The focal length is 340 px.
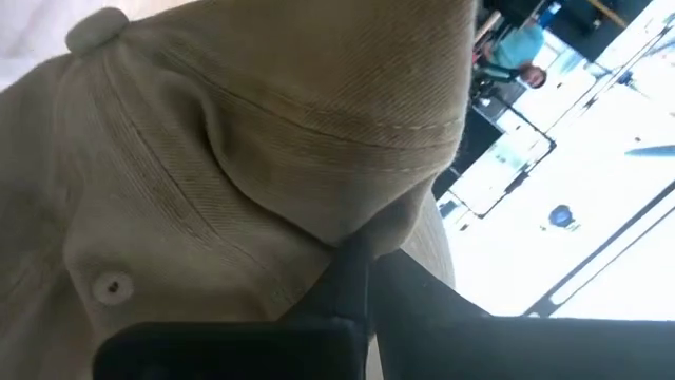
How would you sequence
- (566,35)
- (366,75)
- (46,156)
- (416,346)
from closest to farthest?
(416,346), (366,75), (46,156), (566,35)

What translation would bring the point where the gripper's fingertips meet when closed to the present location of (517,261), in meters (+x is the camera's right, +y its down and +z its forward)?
(1.523, 0.570, 2.772)

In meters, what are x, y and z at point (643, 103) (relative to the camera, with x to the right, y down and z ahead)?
(2.479, -0.707, 2.728)

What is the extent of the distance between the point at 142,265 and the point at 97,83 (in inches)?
2.33

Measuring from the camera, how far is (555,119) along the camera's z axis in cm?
285.3

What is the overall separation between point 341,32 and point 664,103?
3.751 m

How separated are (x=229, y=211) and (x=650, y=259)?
11.490 ft

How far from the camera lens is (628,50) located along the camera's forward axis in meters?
2.743

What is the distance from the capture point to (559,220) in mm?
2828

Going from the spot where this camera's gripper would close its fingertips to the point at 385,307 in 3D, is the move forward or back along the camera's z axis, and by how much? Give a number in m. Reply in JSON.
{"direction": "back", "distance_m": 0.031}

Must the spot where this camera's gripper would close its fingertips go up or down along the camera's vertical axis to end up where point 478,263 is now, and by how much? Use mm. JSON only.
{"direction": "down", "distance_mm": 600}

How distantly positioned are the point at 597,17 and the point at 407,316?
3748 mm

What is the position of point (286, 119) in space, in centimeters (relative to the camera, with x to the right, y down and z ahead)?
(-1.4, -2.1, 9.8)

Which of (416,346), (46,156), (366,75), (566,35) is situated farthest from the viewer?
(566,35)

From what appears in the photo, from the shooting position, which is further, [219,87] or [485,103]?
[485,103]

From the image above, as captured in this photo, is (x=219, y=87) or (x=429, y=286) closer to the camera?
(x=429, y=286)

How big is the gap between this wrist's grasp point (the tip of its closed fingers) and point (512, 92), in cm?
327.6

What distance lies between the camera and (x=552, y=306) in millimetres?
2734

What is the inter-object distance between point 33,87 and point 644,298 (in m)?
3.555

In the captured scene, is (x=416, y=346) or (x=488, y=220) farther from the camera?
(x=488, y=220)

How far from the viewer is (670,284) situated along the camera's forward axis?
2533mm

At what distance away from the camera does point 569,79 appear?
2832mm

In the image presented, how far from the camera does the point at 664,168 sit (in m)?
2.682

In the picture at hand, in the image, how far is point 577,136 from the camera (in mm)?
2821

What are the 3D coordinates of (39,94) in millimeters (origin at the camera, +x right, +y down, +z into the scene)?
(-100, -33, 114)

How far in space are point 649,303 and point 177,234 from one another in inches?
139.01

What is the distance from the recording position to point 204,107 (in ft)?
0.350
